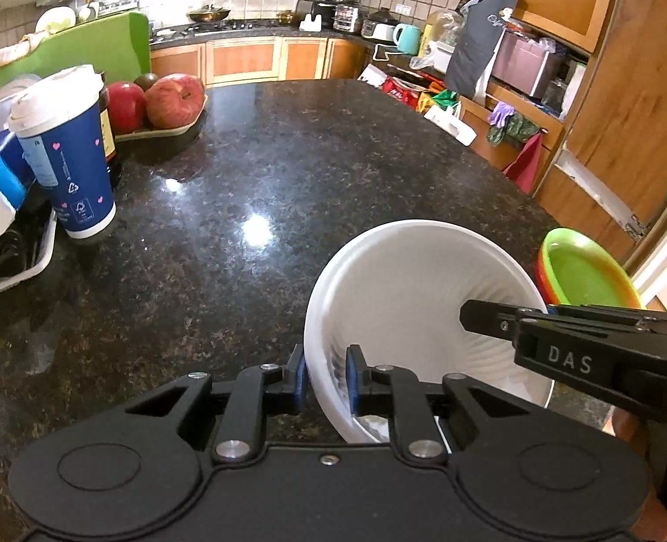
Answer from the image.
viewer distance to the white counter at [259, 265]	White counter not visible
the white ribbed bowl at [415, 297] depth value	18 centimeters
